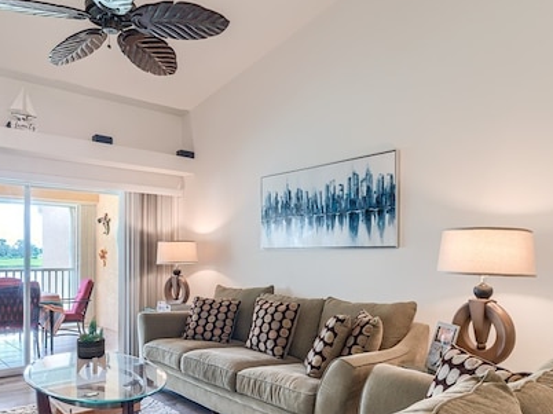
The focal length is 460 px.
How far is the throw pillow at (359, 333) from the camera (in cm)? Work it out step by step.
Edge pixels: (362, 310), (362, 353)
Actual size ≈ 27.4 cm
Size in the image = 353 − 310 = 43 px
Distance from the camera = focal length × actual size ÷ size in the image = 460 × 27.4 ÷ 43 = 293.1 cm
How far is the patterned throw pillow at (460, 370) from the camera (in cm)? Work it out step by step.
Edge pixels: (426, 395), (497, 366)
Actual size ≈ 31.0 cm
Size in the image = √((497 − 426)² + (395 − 366)²) = 77 px
Distance from the camera = focal length × actual size ÷ size in the image = 460 × 31.0 ÷ 77 = 185.2 cm
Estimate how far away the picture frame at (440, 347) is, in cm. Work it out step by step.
Edge pixels: (449, 323), (433, 373)
Actual size ≈ 32.5 cm
Size in the image = √((449 − 433)² + (373 − 323)²) = 52 px
Distance from the camera = focal length × actual size ÷ size in the image = 460 × 32.5 ÷ 52 = 287.5 cm
